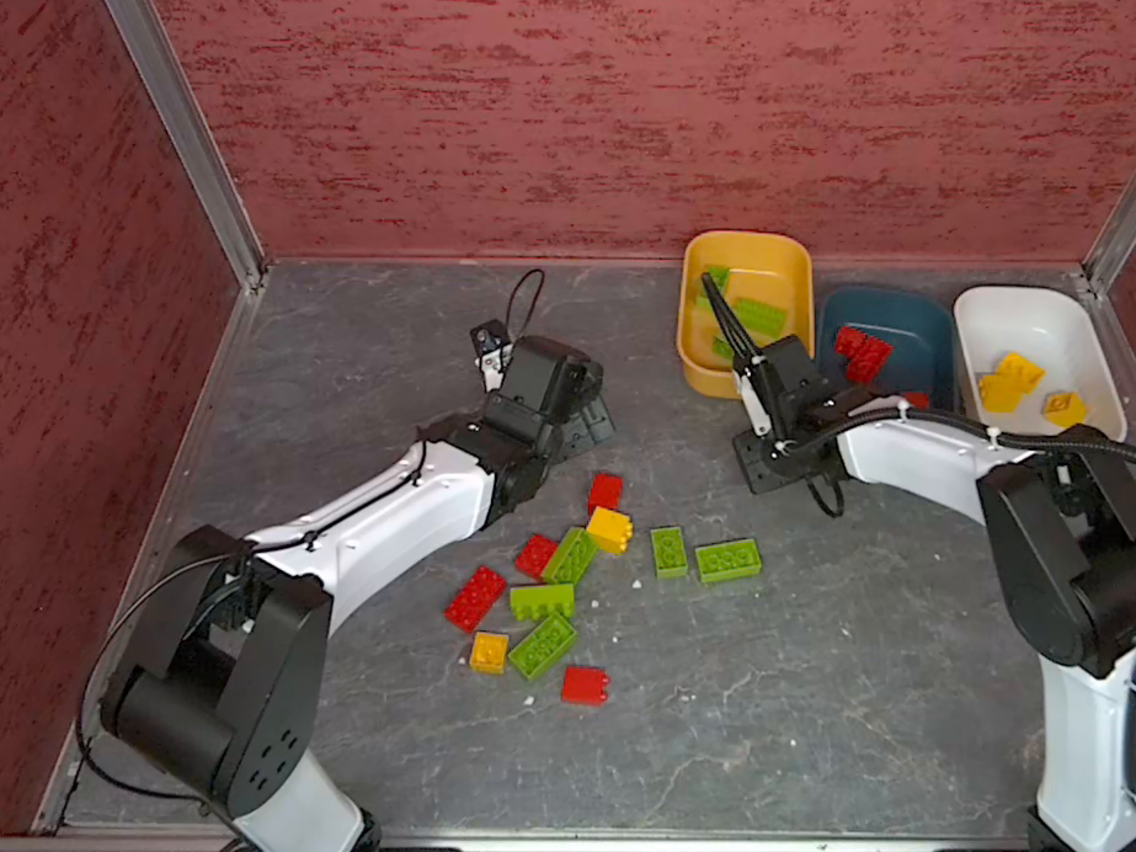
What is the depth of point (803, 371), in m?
0.82
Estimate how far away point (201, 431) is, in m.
1.12
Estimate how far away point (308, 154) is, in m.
1.14
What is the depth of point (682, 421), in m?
1.08
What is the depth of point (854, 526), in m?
0.99
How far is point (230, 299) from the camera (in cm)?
125.7
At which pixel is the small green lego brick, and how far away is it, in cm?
(670, 549), 94.7 cm
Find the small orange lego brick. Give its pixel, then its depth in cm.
(489, 654), 88.3 cm
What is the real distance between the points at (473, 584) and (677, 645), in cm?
21.8
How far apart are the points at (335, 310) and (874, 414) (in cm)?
77.0
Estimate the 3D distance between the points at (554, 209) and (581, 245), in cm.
7.7
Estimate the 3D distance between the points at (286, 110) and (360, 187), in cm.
13.4
